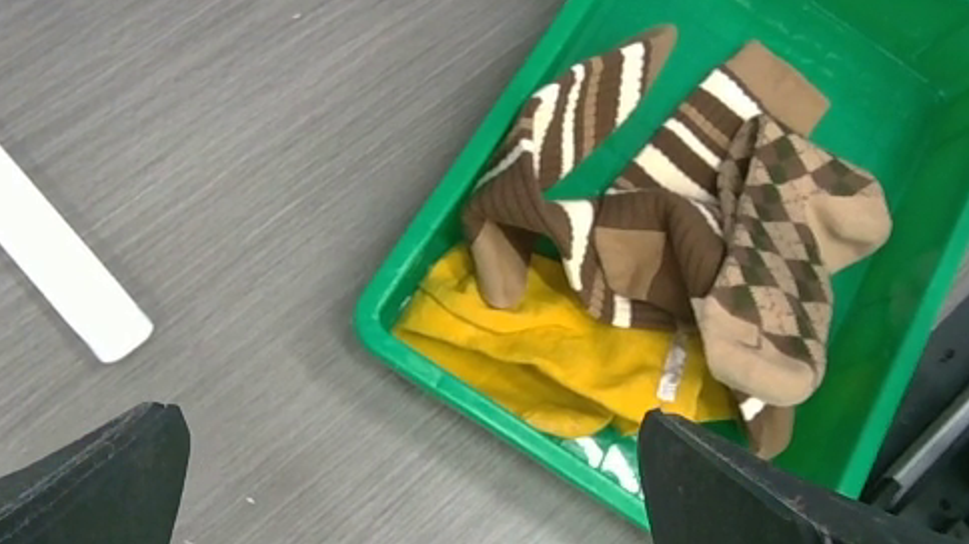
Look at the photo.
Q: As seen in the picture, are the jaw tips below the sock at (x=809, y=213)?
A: Yep.
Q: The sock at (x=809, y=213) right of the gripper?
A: Yep.
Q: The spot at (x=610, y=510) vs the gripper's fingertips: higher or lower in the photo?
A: Lower.
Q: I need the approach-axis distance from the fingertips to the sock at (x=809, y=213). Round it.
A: 10 in.
